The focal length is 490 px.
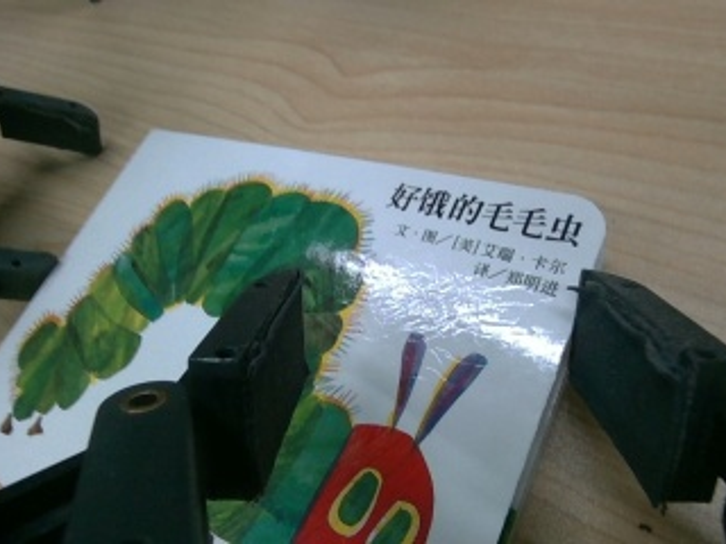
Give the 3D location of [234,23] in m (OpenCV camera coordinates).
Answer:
(-0.063, -0.124, 0.249)

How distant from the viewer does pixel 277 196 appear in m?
0.161

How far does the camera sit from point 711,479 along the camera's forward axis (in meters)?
0.064

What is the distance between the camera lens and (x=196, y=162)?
187 mm

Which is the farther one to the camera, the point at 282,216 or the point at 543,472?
the point at 282,216

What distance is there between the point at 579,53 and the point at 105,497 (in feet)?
0.564

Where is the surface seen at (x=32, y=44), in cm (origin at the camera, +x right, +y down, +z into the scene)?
(-21.6, -15.0, 33.6)

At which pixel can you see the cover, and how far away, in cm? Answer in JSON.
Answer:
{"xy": [257, 248], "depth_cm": 14.9}

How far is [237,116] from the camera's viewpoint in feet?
0.706

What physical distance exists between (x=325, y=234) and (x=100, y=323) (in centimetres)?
8.5

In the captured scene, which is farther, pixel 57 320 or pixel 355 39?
pixel 355 39

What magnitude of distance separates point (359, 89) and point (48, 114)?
0.464 feet

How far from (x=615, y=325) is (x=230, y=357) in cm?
6.0

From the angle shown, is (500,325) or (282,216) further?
(282,216)

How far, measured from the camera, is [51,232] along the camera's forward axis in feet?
0.760

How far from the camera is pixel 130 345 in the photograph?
0.152m

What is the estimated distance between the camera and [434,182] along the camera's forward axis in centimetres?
12.8

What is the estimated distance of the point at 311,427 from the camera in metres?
0.102
